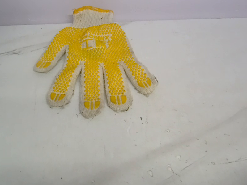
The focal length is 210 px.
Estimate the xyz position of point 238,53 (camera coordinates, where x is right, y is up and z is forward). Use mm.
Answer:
(166, 53, 345)

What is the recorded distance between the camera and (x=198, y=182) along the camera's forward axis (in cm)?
19.6

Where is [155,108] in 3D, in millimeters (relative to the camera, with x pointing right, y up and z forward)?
(36, -18, 254)

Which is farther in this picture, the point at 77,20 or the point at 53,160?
the point at 77,20

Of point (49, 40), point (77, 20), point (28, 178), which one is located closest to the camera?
point (28, 178)

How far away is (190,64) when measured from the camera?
0.319 meters

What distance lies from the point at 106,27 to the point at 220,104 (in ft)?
0.648

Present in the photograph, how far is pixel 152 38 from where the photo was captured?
366 millimetres

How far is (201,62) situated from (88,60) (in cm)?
16.1

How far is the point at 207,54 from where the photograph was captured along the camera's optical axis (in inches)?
13.29

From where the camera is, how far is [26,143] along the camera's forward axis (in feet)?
0.673

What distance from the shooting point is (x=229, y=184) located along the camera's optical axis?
0.650 feet

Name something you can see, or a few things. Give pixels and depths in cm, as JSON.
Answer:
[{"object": "yellow dotted glove", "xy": [97, 61], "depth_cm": 29.9}]

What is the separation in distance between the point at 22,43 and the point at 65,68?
4.51 inches

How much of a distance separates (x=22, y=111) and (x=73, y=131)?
0.070 metres

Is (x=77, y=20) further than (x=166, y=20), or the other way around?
(x=166, y=20)

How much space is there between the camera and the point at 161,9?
1.407ft

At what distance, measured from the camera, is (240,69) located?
1.036 ft
